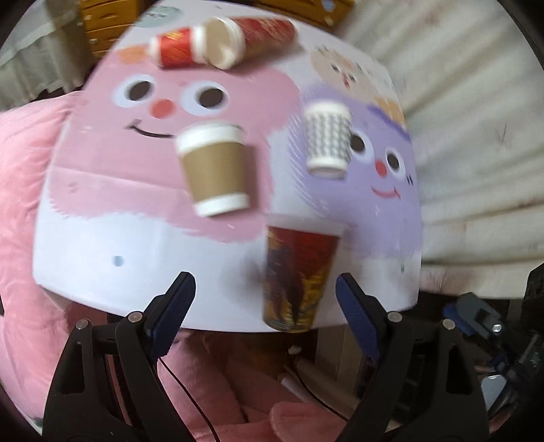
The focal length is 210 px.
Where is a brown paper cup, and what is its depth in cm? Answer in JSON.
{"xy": [214, 170], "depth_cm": 19.1}
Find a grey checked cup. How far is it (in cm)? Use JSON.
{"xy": [326, 139], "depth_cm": 24.4}
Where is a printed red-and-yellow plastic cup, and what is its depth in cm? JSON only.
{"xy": [296, 275], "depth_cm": 18.8}
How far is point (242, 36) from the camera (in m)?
0.216
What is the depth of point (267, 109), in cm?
29.0
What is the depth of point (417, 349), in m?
0.058
